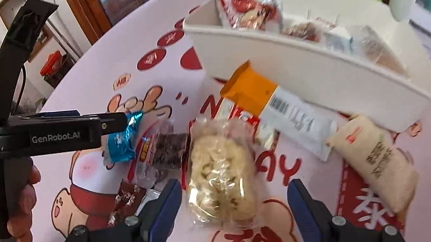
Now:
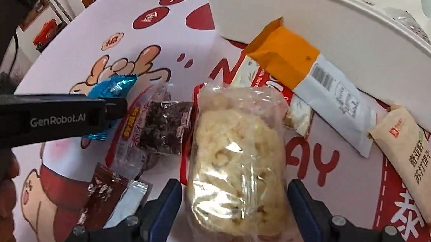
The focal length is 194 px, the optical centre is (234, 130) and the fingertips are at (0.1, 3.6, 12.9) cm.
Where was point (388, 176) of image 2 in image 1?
[348, 175]
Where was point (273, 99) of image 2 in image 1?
[242, 126]
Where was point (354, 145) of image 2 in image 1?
[314, 152]
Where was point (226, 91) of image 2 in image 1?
[211, 122]
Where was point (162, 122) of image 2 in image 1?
[168, 148]
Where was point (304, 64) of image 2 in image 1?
[264, 98]
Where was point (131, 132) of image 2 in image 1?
[146, 155]
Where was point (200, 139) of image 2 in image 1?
[193, 158]
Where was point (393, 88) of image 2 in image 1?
[351, 101]
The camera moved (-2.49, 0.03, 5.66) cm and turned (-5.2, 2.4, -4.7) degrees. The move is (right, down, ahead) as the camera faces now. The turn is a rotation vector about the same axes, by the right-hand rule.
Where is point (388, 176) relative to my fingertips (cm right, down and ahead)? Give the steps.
Same point in image 1: (348, 175)
Lens distortion: too large to triangulate
Depth by eye ≈ 12.5 cm
Right of the camera ≈ 13.3 cm
Down from the camera ≈ 3.9 cm
Offset = (right, down, depth) - fingertips = (13.3, 3.9, 12.5) - (0.1, 3.6, 12.9) = (13.2, 0.3, -0.4) cm
Between the fingers? no
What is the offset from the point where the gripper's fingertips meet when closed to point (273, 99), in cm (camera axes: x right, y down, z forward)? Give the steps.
Same point in image 1: (242, 126)
Lens distortion: small
With the camera's turn undone = (242, 126) rotated by (5.2, -2.4, 4.7) degrees = (235, 109)
Disparity in x = 235 - 273 = -38 px
Pixels from centre = 235 - 234 = 1 px
Depth = (focal length * move right - pixels from centre * move ahead) / disparity = (194 * (-2.49) - 1 * 5.66) / (-38) = (-483.06 - 5.66) / (-38) = -488.72 / (-38) = 12.9 cm
Right of the camera = (x - centre x) * depth / focal length = (273 - 234) * 12.9 / 194 = 2.6 cm
Down from the camera = (y - centre y) * depth / focal length = (99 - 130) * 12.9 / 194 = -2.1 cm
Offset = (right, down, depth) - fingertips = (2.6, -2.1, 12.9) - (0.1, 3.6, 12.9) = (2.5, -5.7, 0.0) cm
Between the fingers? no
